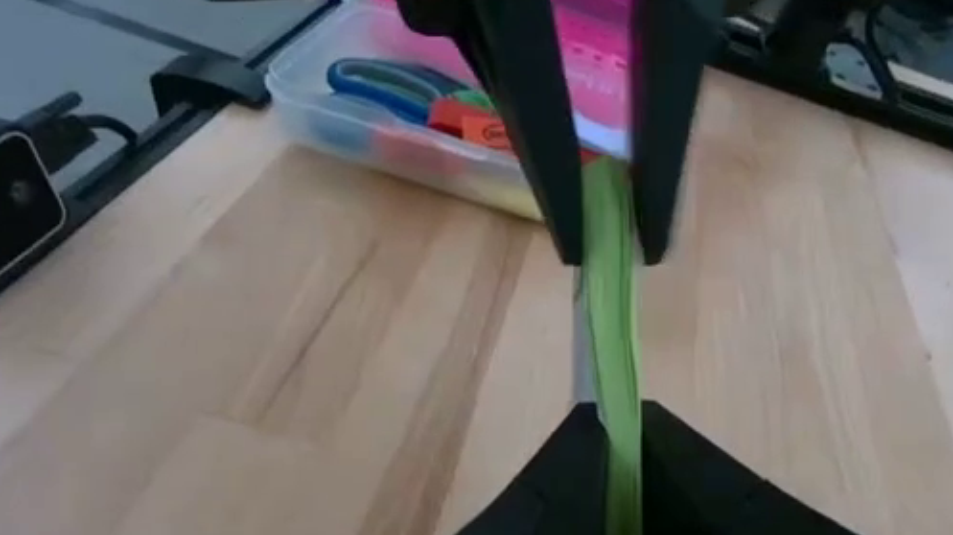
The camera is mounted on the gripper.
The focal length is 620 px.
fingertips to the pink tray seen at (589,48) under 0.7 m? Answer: Yes.
